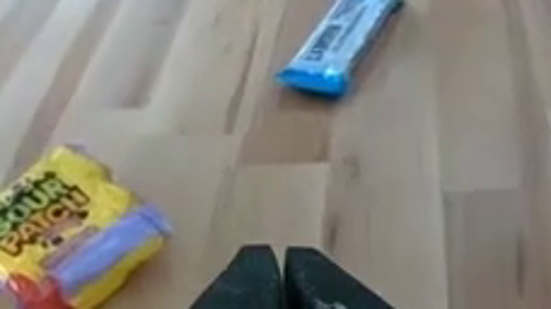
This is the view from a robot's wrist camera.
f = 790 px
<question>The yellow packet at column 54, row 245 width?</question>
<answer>Around 2.3 inches</answer>
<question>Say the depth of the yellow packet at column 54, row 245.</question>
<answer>Around 11.3 inches</answer>
